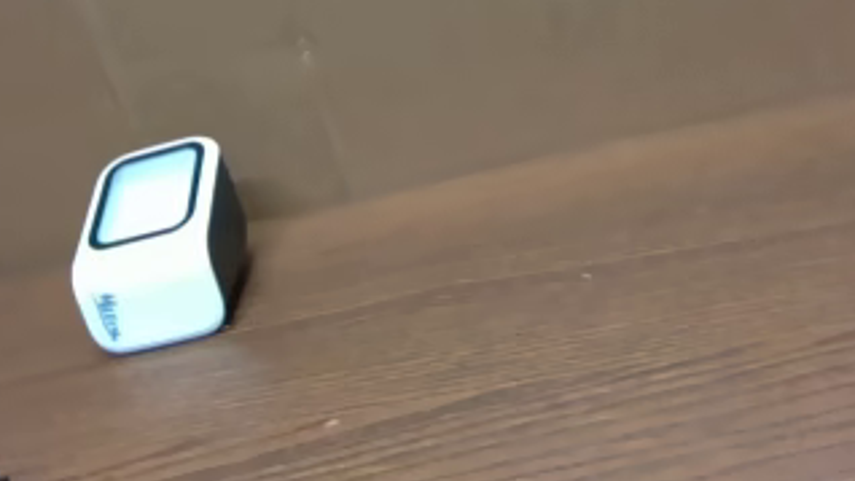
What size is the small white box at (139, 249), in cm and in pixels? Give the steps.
True span ~ 11.0 cm
Opposite edges: (74, 265), (244, 226)
Span in the image = sqrt((244 - 74)**2 + (265 - 226)**2) = 174 px
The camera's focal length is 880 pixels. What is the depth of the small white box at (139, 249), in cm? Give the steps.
Distance from the camera = focal length * true span / span in the image = 880 * 11.0 / 174 = 55.6 cm
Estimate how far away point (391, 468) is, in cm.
38.7
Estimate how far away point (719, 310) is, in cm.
42.3
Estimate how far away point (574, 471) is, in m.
0.355
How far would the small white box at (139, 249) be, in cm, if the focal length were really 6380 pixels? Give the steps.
Distance from the camera = focal length * true span / span in the image = 6380 * 11.0 / 174 = 403.3 cm
